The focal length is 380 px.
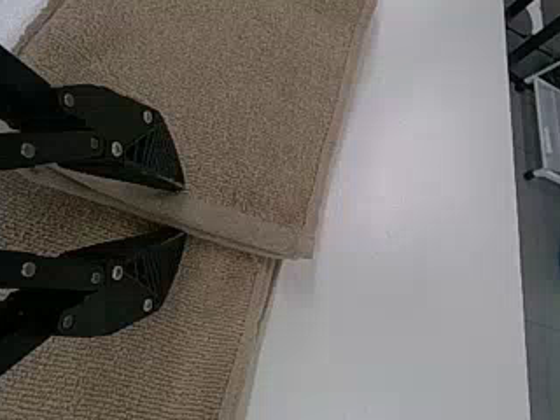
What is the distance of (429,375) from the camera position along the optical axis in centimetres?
24.1

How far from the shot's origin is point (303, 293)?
0.750ft

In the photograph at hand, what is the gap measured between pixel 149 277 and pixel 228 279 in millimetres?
62

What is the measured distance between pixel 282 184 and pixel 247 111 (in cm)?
5.2

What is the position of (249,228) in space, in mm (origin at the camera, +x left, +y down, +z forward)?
(16, 10, 210)

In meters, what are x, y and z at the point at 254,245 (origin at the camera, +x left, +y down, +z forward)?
(0.013, 0.019, 0.209)

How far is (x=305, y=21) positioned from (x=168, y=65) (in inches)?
4.37

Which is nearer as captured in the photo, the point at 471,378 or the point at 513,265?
the point at 471,378

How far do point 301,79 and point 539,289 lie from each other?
5.406 feet

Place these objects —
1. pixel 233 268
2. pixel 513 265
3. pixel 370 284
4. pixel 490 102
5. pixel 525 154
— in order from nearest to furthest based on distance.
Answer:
pixel 233 268 → pixel 370 284 → pixel 513 265 → pixel 490 102 → pixel 525 154

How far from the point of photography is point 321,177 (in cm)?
24.2

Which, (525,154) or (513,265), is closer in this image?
(513,265)

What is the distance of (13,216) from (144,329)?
0.262 ft

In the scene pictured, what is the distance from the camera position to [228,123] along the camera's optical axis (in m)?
0.233

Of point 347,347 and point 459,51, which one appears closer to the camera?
point 347,347

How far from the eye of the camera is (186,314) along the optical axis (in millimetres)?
199

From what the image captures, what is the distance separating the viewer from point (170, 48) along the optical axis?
0.774 ft

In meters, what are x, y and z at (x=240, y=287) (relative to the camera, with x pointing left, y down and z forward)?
(0.021, 0.043, 0.213)

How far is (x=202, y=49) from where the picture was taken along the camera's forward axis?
9.57 inches

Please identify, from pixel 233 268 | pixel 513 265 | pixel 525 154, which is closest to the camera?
pixel 233 268

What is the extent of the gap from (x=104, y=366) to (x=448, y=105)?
321 mm

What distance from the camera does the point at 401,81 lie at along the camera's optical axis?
31.6 centimetres

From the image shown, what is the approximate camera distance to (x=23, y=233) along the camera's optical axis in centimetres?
18.5
